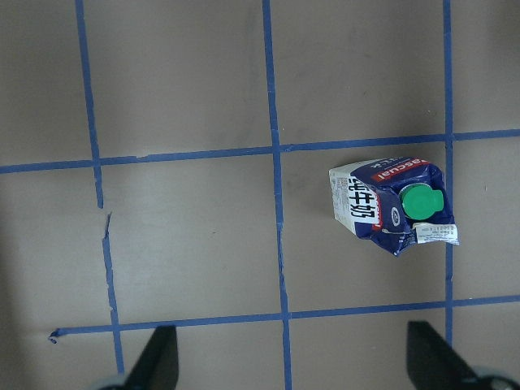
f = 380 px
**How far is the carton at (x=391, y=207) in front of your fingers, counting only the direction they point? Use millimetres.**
193 millimetres.

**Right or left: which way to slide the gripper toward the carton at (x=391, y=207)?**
Right.

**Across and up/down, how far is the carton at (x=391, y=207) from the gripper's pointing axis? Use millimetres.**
107 millimetres right; 25 millimetres up.

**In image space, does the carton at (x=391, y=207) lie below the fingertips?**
No.

